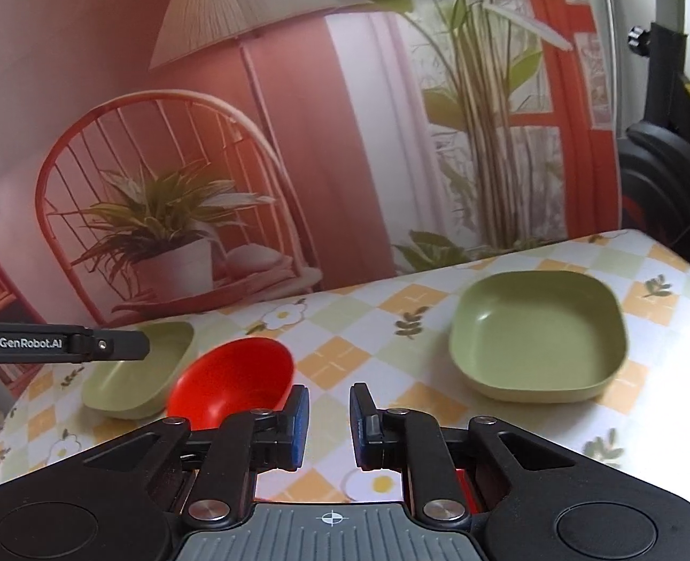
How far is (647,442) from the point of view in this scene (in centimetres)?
20.6

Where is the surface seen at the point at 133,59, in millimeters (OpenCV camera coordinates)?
(-273, -296, 412)

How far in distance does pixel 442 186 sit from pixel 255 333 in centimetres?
33.3

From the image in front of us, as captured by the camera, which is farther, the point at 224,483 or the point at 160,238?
the point at 160,238

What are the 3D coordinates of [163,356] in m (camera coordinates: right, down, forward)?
(-0.225, 0.094, 0.455)

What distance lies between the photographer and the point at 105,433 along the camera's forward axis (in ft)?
1.212

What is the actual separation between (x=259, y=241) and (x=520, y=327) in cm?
40.4

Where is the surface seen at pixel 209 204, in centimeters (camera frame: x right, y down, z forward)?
(-19.8, -11.3, 55.7)

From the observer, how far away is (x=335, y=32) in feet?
1.438

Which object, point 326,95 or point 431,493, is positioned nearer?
point 431,493

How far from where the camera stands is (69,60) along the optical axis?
389mm

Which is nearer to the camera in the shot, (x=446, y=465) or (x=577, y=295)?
(x=446, y=465)

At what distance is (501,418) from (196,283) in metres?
0.513

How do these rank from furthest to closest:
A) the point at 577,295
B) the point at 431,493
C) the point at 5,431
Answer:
the point at 5,431 > the point at 577,295 > the point at 431,493

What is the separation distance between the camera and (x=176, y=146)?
49.7cm

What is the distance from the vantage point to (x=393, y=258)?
0.618 m

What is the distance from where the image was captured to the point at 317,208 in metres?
0.578

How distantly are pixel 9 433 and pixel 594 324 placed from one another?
0.747m

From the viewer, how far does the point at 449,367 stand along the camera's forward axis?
335 mm

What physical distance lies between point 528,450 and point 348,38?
1.663 ft

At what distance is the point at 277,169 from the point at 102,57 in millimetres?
302

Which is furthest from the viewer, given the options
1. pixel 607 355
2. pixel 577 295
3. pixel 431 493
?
pixel 577 295

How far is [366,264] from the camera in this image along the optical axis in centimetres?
62.4
